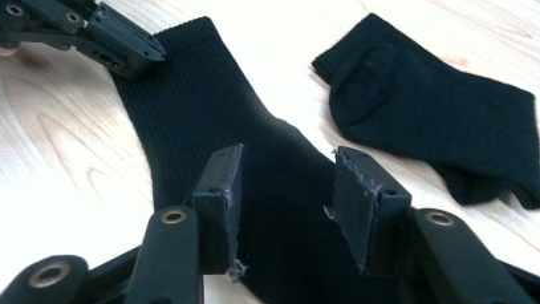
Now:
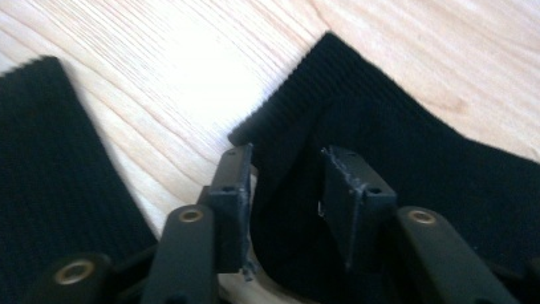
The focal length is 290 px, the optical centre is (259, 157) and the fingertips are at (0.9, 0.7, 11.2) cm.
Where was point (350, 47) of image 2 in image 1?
[386, 21]
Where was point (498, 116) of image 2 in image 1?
[491, 69]
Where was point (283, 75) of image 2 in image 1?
[343, 35]
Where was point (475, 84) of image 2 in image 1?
[474, 50]
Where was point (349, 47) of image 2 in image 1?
[386, 21]
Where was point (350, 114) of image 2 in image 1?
[389, 57]
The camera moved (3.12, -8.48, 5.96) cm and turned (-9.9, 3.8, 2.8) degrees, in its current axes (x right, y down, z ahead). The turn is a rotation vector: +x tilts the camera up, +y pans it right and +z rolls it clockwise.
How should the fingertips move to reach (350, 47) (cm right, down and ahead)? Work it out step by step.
Same point in image 1: (386, 21)
Lens distortion: small
Without the rotation = (386, 21) rotated by (9.9, -3.8, -2.8) degrees = (367, -48)
Parallax in y = -48 - 47 = -95 px
Pixels from centre = -48 - 157 = -205 px
Depth = (focal length * move down - pixels from centre * move ahead) / parallax = (290 * (-8.48) - (-205) * 5.96) / (-95) = (-2459.2 - (-1221.8)) / (-95) = -1237.4 / (-95) = 13.0 cm
Right of the camera = (x - centre x) * depth / focal length = (350 - 259) * 13.0 / 290 = 4.1 cm
Down from the camera = (y - centre y) * depth / focal length = (47 - 157) * 13.0 / 290 = -4.9 cm
From the fingertips = (right, down, depth) - fingertips = (4.1, -4.9, 13.0) - (0.9, 0.7, 11.2) = (3.2, -5.6, 1.8) cm
Between the fingers? no
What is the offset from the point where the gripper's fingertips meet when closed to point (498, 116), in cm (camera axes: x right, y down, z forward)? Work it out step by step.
Same point in image 1: (491, 69)
Lens distortion: small
Without the rotation = (491, 69) rotated by (9.9, -3.8, -2.8) degrees = (470, 5)
Parallax in y = 5 - 116 = -111 px
Pixels from centre = 5 - 157 = -152 px
Depth = (focal length * move down - pixels from centre * move ahead) / parallax = (290 * (-8.48) - (-152) * 5.96) / (-111) = (-2459.2 - (-905.92)) / (-111) = -1553.28 / (-111) = 14.0 cm
Right of the camera ≈ 11.7 cm
Down from the camera ≈ -2.0 cm
From the fingertips = (right, down, depth) - fingertips = (11.7, -2.0, 14.0) - (0.9, 0.7, 11.2) = (10.8, -2.7, 2.8) cm
Between the fingers? no
